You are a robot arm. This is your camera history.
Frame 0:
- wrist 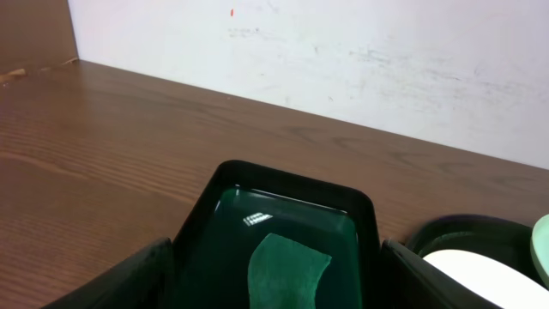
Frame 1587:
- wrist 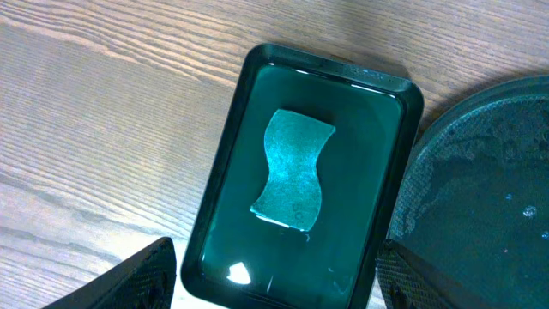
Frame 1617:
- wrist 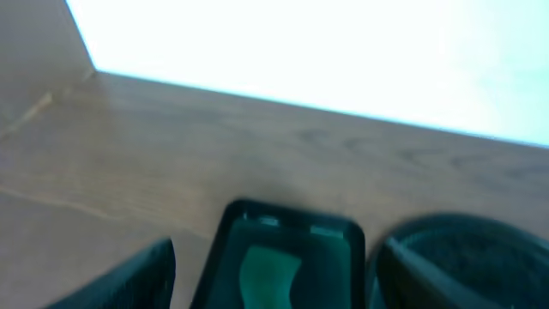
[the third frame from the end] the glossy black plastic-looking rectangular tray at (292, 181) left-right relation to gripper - Right.
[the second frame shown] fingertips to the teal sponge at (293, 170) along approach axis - 18.3 centimeters.
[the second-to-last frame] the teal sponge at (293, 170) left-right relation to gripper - Right.
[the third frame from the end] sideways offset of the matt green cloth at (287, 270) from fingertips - 1.0 centimeters to the right.
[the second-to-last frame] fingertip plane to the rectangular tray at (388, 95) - 23.9 centimeters.
